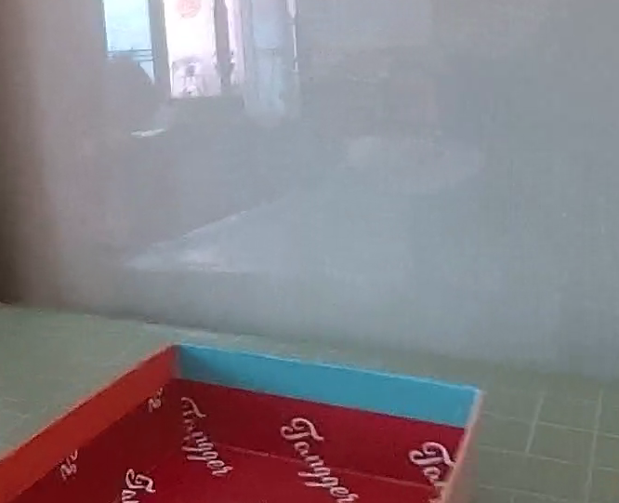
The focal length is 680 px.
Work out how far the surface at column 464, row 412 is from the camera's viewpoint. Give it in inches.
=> 12.0 in
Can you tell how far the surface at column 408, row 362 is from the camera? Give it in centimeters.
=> 47.3 cm
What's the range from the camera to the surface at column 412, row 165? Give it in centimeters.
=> 48.3 cm
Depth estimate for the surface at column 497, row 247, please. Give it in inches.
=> 18.4 in
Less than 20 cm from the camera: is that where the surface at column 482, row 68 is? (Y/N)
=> N
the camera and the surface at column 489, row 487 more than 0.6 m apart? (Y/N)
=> N
